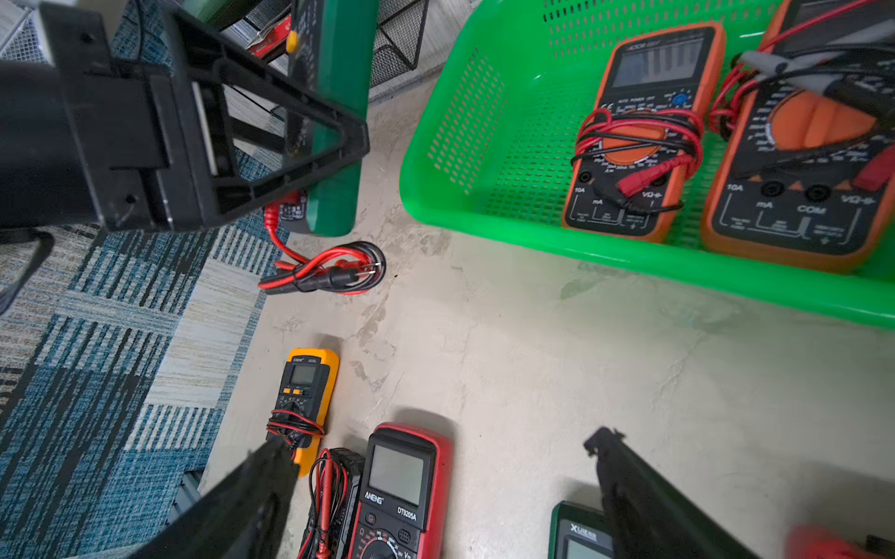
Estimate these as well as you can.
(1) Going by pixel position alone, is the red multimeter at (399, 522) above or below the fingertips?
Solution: below
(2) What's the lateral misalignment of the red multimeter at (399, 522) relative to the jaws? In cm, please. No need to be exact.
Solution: left: 4 centimetres
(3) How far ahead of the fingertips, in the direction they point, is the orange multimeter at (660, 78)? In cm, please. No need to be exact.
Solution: approximately 23 centimetres
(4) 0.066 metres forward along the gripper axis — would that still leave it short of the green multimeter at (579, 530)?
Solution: no
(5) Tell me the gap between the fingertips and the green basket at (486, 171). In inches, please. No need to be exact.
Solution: approximately 13 inches
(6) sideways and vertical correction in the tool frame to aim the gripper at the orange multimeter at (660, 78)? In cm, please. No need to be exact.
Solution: right: 17 centimetres and up: 11 centimetres
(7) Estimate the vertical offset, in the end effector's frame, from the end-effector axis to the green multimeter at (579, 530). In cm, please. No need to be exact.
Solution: down: 14 centimetres
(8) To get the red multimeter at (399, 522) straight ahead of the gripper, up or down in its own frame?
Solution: down
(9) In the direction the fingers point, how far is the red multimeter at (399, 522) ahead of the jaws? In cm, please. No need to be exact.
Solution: approximately 9 centimetres
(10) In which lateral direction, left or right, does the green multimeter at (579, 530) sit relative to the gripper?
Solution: right
